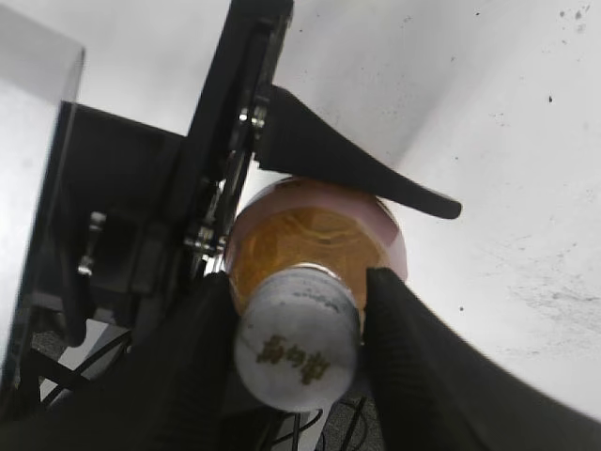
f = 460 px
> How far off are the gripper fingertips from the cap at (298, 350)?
19 mm
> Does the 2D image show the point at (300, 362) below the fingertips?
yes
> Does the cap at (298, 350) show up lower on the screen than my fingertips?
yes
